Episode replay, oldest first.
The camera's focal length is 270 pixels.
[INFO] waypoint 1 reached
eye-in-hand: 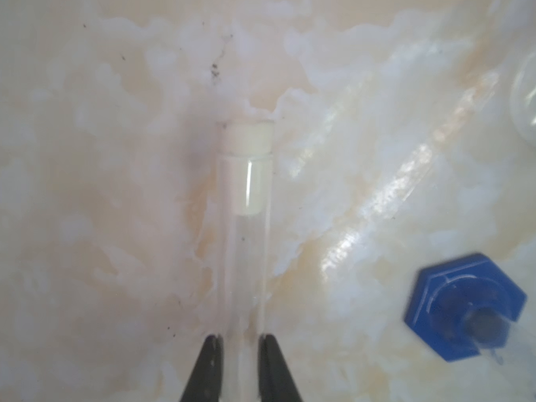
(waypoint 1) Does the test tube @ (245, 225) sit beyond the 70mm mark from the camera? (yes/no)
yes
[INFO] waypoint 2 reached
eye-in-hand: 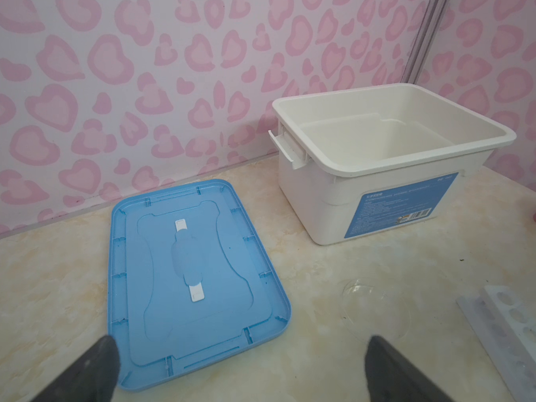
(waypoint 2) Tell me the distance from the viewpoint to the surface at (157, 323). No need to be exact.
approx. 353mm
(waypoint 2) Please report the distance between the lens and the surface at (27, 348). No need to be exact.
approx. 317mm
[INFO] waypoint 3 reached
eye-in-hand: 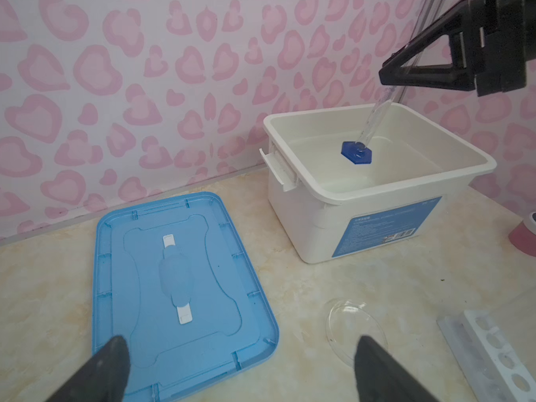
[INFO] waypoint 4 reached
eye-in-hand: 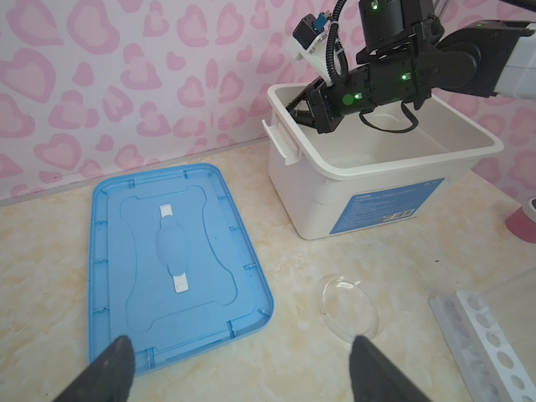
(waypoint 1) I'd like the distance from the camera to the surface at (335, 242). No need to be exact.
approx. 114mm
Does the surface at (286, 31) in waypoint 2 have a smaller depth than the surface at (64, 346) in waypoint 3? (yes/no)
no
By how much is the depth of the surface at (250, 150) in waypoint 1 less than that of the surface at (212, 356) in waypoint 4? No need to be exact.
233mm
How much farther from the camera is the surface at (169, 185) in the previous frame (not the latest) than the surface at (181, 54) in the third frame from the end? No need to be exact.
121mm
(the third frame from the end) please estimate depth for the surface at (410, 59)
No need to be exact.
approx. 807mm
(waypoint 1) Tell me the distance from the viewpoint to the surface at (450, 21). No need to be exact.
approx. 99mm
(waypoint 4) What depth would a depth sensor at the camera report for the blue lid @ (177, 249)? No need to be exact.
approx. 420mm
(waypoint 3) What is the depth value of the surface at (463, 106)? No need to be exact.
approx. 744mm
